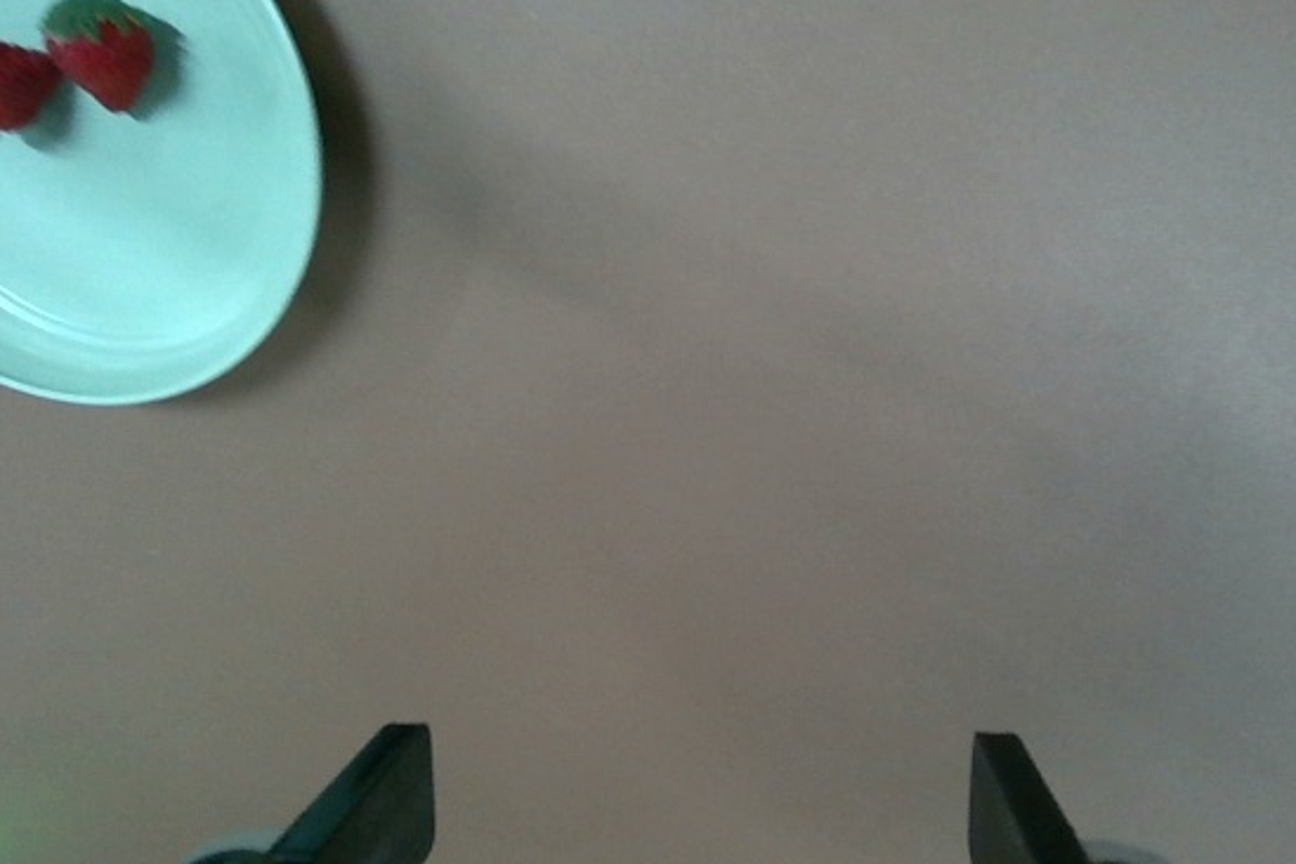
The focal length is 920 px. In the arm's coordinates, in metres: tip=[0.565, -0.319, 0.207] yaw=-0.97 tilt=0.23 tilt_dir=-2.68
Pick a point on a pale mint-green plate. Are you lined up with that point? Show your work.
Pale mint-green plate: at (156, 232)
Going straight down, the gripper lands at: (749, 429)
Offset right in the image ≈ -0.221 m
Offset up in the image ≈ 0.082 m
Image right, in the arm's axes = (cos(yaw), sin(yaw)) = (cos(-0.97), sin(-0.97)) = (0.565, -0.825)
Image up, in the arm's axes = (-sin(yaw), cos(yaw)) = (0.825, 0.565)
Move = offset right × image right + offset up × image up = -0.221 × (0.565, -0.825) + 0.082 × (0.825, 0.565) = (-0.057, 0.229) m
Target = tip + move = (0.565, -0.319) + (-0.057, 0.229) = (0.508, -0.090) m
Distance to move = √((-0.057)² + 0.229²) = 0.236 m
Lined up (within 0.02 m)? 0.236 ≥ 0.02, so no
